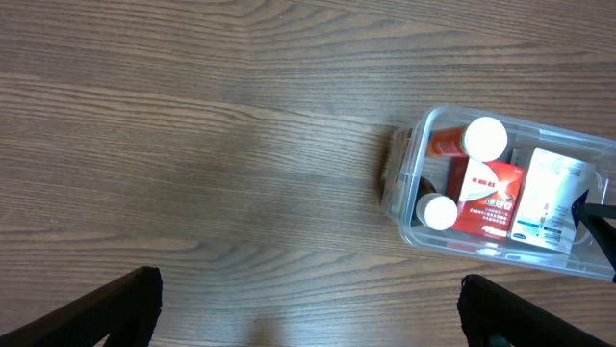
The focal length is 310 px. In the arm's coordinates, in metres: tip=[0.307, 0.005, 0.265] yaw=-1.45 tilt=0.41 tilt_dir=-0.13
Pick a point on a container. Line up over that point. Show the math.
Container: pixel (411, 165)
Spot straight below the gripper: (283, 189)
Offset right in the picture ≈ 0.116 m
Offset up in the picture ≈ 0.031 m
Picture right, in the arm's axes = (cos(yaw), sin(yaw)) = (cos(-1.45), sin(-1.45)) = (0.121, -0.993)
Picture up, in the arm's axes = (-sin(yaw), cos(yaw)) = (0.993, 0.121)
Move = offset right · picture right + offset up · picture up = 0.116 · (0.121, -0.993) + 0.031 · (0.993, 0.121) = (0.045, -0.111) m
Goal = tip + move = (0.307, 0.005) + (0.045, -0.111) = (0.352, -0.106) m
Distance to move = √(0.045² + (-0.111)²) = 0.120 m
Lined up already (within 0.02 m)? 0.120 ≥ 0.02, so no
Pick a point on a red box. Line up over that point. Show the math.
Red box: pixel (484, 184)
Spot straight below the gripper: (283, 189)
Offset right in the picture ≈ 0.224 m
Offset up in the picture ≈ 0.009 m
Picture right, in the arm's axes = (cos(yaw), sin(yaw)) = (cos(-1.45), sin(-1.45)) = (0.121, -0.993)
Picture up, in the arm's axes = (-sin(yaw), cos(yaw)) = (0.993, 0.121)
Move = offset right · picture right + offset up · picture up = 0.224 · (0.121, -0.993) + 0.009 · (0.993, 0.121) = (0.036, -0.221) m
Goal = tip + move = (0.307, 0.005) + (0.036, -0.221) = (0.343, -0.216) m
Distance to move = √(0.036² + (-0.221)²) = 0.224 m
Lined up already (within 0.02 m)? 0.224 ≥ 0.02, so no
